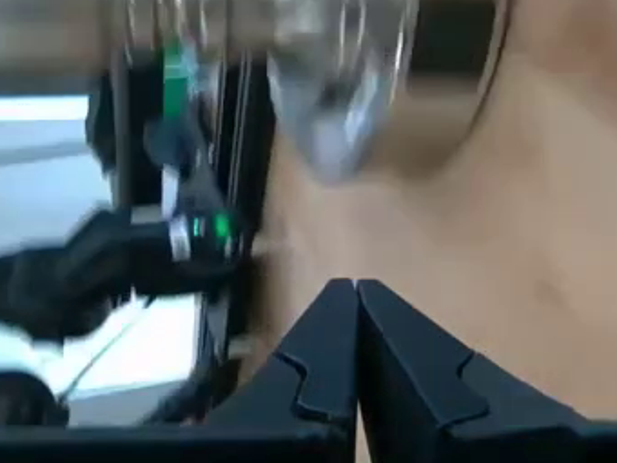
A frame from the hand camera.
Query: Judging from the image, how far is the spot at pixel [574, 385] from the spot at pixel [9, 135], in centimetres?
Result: The distance is about 345.6 cm.
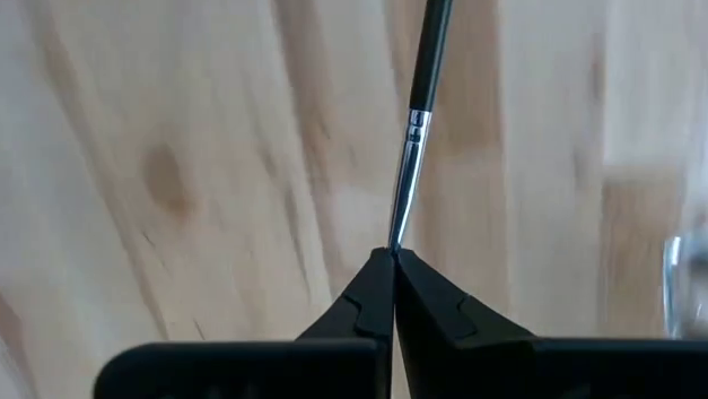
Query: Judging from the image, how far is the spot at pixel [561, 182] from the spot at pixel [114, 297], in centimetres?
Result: The distance is about 22.5 cm.
